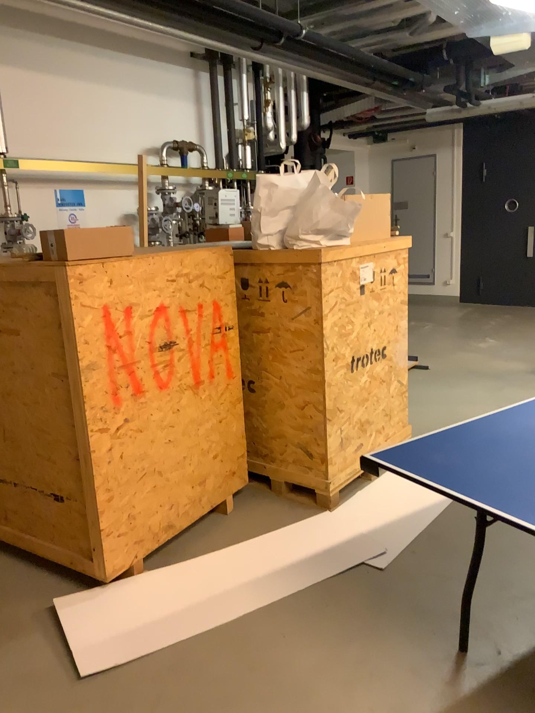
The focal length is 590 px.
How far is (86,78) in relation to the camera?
4.18 m

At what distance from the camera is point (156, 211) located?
15.0ft

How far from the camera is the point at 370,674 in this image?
2014mm

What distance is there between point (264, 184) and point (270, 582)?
190 cm

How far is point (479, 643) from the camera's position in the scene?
2121 mm

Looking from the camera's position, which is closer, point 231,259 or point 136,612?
point 136,612

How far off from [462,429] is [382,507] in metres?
1.13

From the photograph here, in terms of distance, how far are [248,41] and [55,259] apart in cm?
306

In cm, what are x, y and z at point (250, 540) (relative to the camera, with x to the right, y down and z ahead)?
(-8, 93, 287)

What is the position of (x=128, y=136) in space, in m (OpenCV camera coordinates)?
(-1.06, -1.63, 4.53)

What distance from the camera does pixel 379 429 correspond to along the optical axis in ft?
11.6

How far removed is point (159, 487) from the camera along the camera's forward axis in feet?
8.85

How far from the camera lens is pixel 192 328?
2.81 m

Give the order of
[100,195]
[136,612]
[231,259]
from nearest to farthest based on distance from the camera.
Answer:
[136,612] → [231,259] → [100,195]

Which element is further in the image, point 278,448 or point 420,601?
point 278,448

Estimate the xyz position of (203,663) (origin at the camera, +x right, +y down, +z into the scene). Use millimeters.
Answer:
(-224, 1119, 2109)

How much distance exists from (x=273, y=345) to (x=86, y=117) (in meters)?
2.34

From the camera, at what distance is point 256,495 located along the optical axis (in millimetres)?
3369

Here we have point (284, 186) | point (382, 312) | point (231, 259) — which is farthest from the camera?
point (382, 312)

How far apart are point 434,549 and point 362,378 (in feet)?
3.24

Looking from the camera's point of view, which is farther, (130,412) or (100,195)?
(100,195)

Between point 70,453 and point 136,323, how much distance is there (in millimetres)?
609

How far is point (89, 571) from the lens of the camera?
253 centimetres
